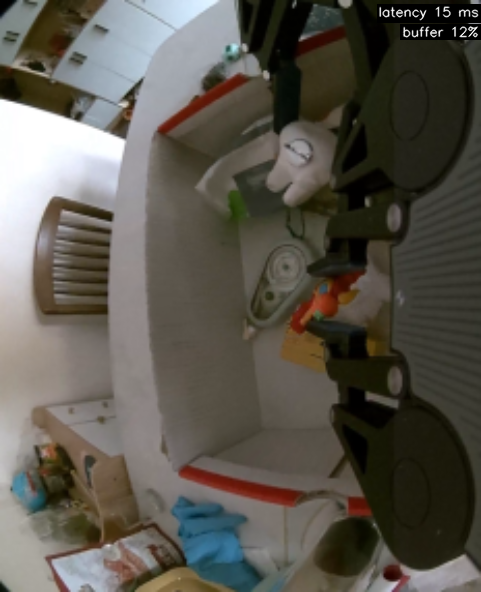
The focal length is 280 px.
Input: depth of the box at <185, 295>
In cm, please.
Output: 21 cm.
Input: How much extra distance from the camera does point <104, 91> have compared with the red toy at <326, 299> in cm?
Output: 161 cm.
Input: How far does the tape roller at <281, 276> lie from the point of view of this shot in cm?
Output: 23 cm.
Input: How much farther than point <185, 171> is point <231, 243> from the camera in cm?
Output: 3 cm.
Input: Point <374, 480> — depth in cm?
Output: 6 cm.
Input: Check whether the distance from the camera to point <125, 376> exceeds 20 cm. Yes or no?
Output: Yes.
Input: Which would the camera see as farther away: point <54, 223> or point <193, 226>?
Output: Point <54, 223>.
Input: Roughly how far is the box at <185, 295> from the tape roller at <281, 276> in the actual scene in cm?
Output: 8 cm.
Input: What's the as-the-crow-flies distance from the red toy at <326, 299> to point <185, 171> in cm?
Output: 17 cm.
